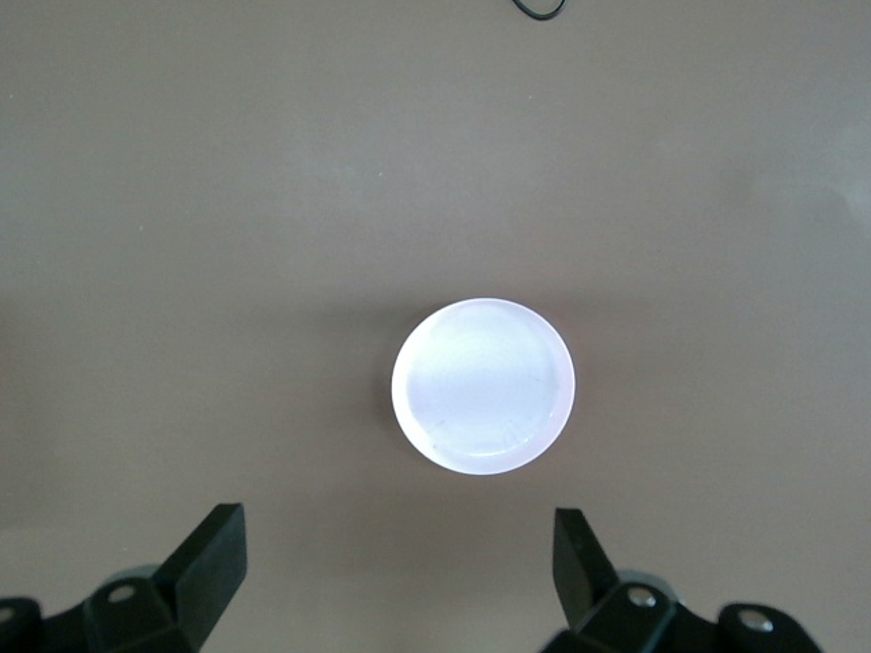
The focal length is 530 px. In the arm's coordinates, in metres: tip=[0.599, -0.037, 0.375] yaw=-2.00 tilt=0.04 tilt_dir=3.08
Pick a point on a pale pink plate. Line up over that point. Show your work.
Pale pink plate: pixel (482, 387)
Going straight down, the gripper lands at: (419, 333)
Error right in the image ≈ 0.064 m
Error up in the image ≈ -0.060 m
Image right, in the arm's axes = (cos(yaw), sin(yaw)) = (cos(-2.00), sin(-2.00)) = (-0.416, -0.909)
Image up, in the arm's axes = (-sin(yaw), cos(yaw)) = (0.909, -0.416)
Move = error right * image right + error up * image up = 0.064 * (-0.416, -0.909) + (-0.060) * (0.909, -0.416) = (-0.081, -0.033) m
Target = tip + move = (0.599, -0.037) + (-0.081, -0.033) = (0.518, -0.070) m
Distance to move = sqrt((-0.081)^2 + (-0.033)^2) = 0.087 m
Lined up already (within 0.02 m)? 0.087 >= 0.02, so no
